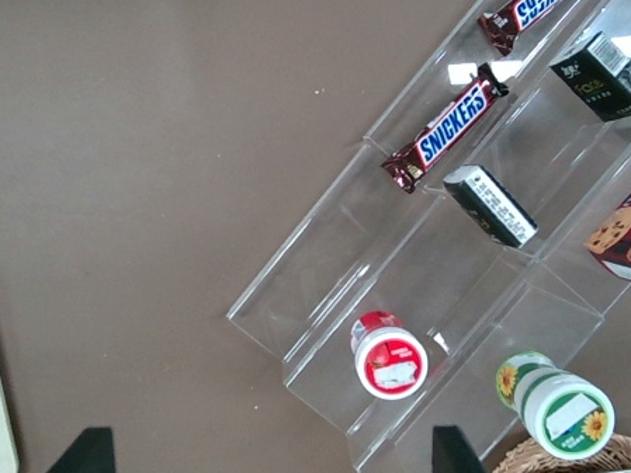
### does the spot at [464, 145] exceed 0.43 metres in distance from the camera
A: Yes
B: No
A

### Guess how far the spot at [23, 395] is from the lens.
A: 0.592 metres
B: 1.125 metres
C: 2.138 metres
A

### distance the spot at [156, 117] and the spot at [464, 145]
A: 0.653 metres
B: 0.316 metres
B

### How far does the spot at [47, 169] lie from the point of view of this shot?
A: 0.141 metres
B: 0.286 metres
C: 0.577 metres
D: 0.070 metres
C

